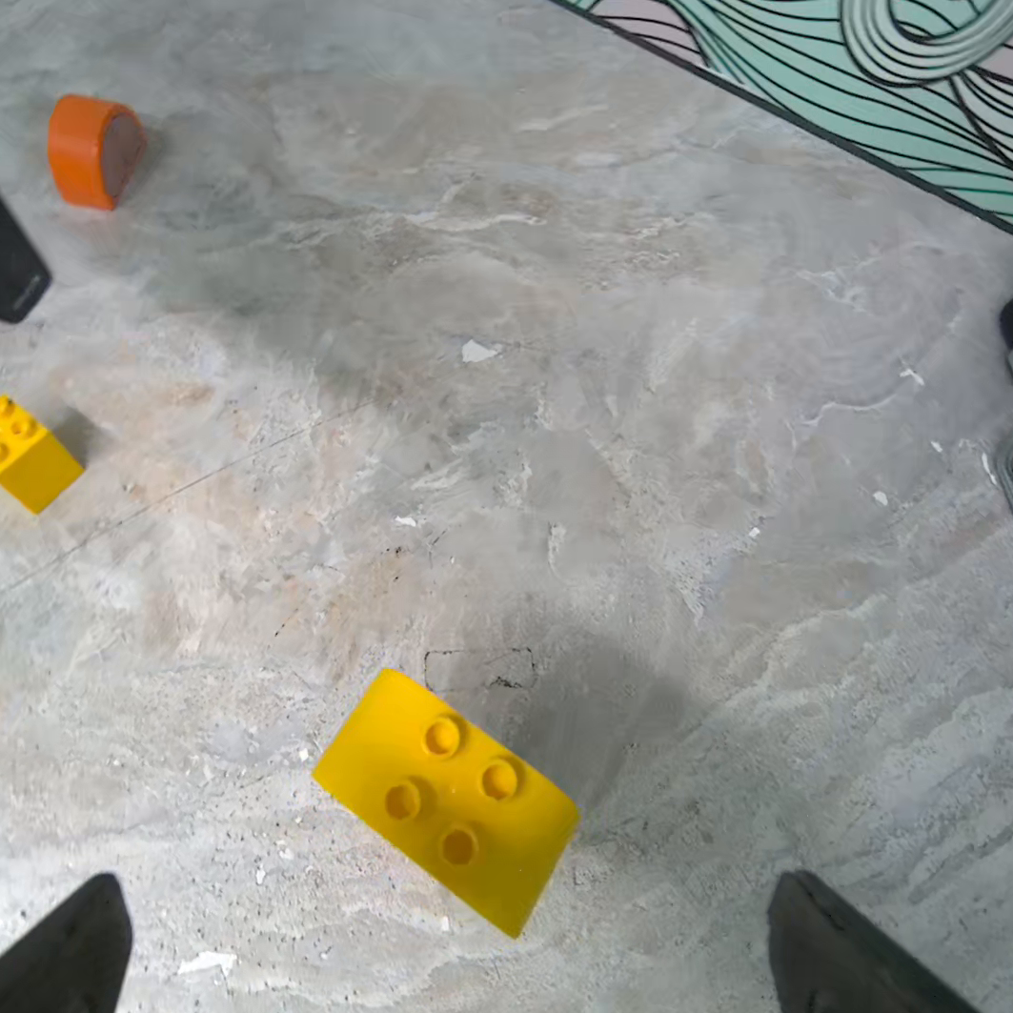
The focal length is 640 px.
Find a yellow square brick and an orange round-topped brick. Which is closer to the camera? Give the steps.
Yellow square brick: pixel (415, 769), depth ≈ 15.4 cm
Orange round-topped brick: pixel (97, 133), depth ≈ 38.3 cm
Compare the depths: 15.4 < 38.3
Closer: yellow square brick
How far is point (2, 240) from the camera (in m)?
0.144
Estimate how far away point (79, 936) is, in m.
0.085
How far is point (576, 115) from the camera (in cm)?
47.1
